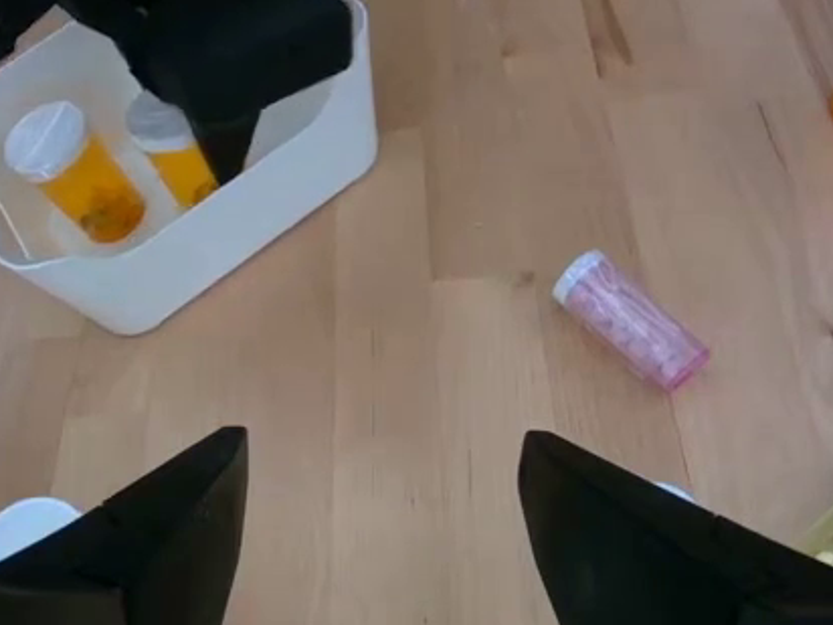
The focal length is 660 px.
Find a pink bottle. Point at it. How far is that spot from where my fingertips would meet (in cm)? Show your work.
Where the fingertips would meet: pixel (388, 465), depth ≈ 11.0 cm
Pink bottle: pixel (597, 294), depth ≈ 27.0 cm
Ahead = object depth - fingertip depth = 27.0 - 11.0 = 16.0 cm
Right of the fingertips ≈ 10.2 cm
Down from the fingertips ≈ -4.2 cm
Total distance = sqrt(ahead^2 + right^2 + down^2) = sqrt(16.0^2 + 10.2^2 + (-4.2)^2) = 19.4 cm
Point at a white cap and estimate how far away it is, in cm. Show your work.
Pixel: (45, 144)
Opposite edges: (16, 171), (77, 110)
Span in the image = sqrt((77 - 16)^2 + (171 - 110)^2) = 86 px
Actual span ≈ 4.3 cm
Depth = focal length * actual span / span in the image = 660 * 4.3 / 86 = 33.0 cm
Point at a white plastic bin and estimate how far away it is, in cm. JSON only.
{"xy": [126, 282], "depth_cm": 30.3}
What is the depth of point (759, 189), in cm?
29.6
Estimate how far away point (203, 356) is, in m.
0.329
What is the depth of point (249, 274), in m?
0.345
